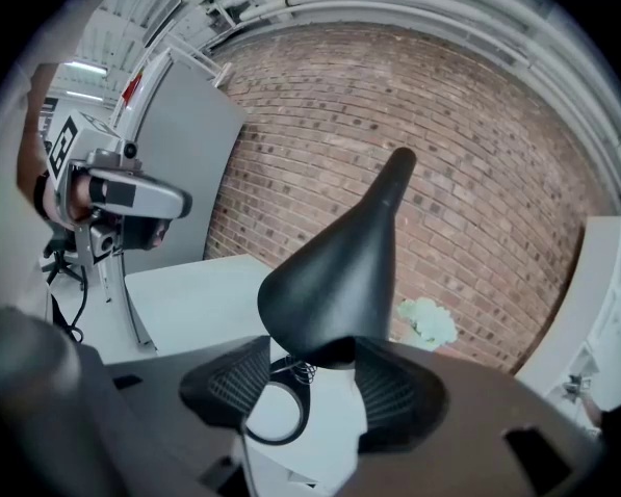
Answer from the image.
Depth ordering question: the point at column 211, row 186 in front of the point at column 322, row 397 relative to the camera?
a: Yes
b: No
b: No
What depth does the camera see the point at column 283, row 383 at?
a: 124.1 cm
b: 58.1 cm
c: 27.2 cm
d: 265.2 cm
c: 27.2 cm
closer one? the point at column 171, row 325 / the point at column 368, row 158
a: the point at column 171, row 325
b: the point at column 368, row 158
a: the point at column 171, row 325
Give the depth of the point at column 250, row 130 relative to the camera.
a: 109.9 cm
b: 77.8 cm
b: 77.8 cm
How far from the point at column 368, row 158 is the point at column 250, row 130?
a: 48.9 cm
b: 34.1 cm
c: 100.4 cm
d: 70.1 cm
d: 70.1 cm
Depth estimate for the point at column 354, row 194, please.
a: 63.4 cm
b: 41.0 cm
a: 63.4 cm
